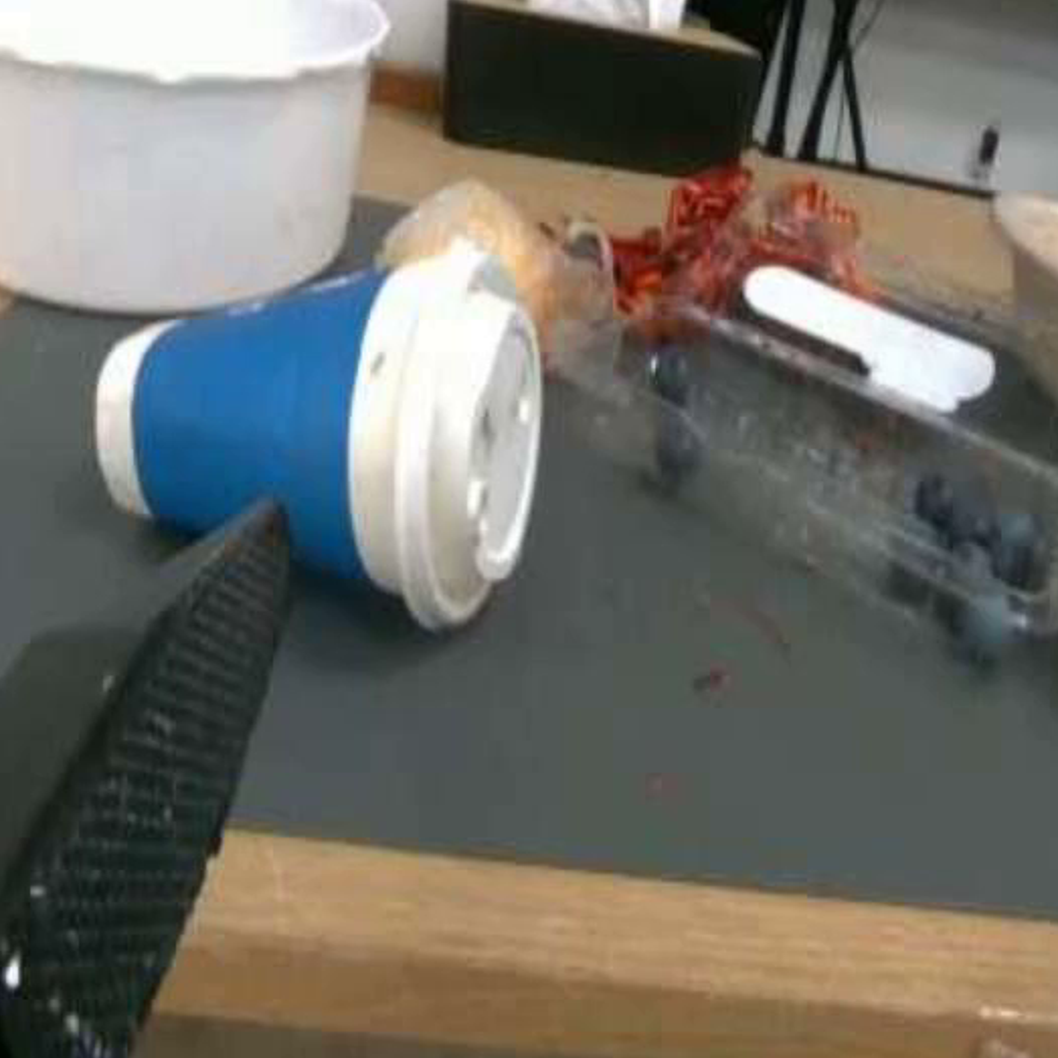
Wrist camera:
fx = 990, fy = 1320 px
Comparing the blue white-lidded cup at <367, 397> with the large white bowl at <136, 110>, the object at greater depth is the large white bowl.
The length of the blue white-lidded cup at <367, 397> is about 121 mm.
